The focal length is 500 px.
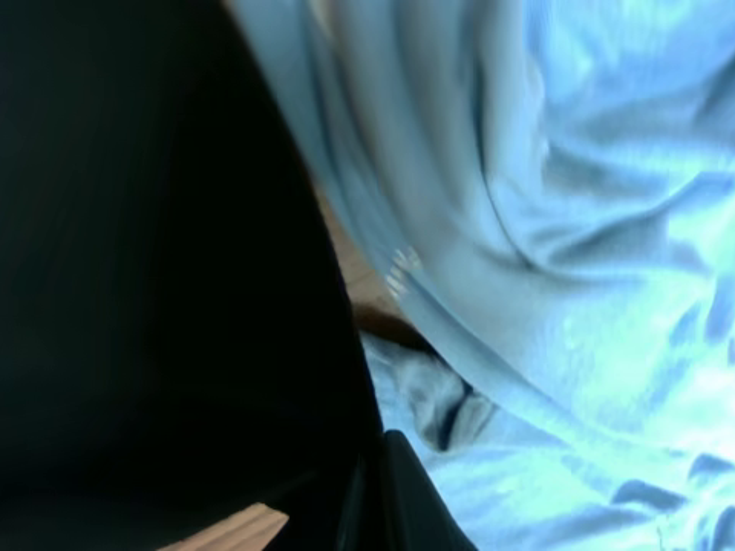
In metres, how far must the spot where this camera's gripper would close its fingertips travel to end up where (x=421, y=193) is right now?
0.059

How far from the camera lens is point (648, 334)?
147 millimetres

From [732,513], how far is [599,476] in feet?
0.281

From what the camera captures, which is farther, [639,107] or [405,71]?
[639,107]

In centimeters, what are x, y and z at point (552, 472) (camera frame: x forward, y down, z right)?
(21.3, 8.5, 8.0)

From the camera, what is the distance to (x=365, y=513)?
0.238 ft

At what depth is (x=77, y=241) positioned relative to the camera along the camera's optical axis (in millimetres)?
125

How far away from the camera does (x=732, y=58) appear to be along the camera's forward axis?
0.443 ft

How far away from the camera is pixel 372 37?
0.329 feet

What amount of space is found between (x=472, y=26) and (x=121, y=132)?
8.3 cm

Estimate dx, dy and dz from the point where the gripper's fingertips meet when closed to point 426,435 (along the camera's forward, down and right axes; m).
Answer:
(0.071, 0.019, 0.019)

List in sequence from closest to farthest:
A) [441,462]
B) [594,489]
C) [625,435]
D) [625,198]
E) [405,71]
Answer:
1. [405,71]
2. [625,198]
3. [625,435]
4. [441,462]
5. [594,489]

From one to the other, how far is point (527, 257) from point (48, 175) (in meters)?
0.119

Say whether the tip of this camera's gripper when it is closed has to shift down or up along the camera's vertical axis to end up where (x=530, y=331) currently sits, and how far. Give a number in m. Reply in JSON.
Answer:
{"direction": "up", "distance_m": 0.019}

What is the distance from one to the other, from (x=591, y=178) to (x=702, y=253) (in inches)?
2.04

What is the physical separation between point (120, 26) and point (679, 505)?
284mm

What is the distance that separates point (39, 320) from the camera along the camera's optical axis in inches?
5.14

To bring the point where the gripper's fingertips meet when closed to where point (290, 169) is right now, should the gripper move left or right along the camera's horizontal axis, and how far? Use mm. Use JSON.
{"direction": "left", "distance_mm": 20}

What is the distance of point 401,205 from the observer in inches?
4.70

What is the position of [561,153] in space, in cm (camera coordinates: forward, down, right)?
(12.6, -3.1, 5.0)

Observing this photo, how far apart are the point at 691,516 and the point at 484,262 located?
20.7 centimetres

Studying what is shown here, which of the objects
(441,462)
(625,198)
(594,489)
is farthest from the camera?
(594,489)

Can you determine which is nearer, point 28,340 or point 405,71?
point 405,71

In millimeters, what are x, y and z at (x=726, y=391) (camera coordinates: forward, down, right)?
(171, 40, 125)

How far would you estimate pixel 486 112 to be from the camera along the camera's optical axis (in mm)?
99

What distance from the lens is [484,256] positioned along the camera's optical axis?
0.123m

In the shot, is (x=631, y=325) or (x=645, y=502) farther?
(x=645, y=502)
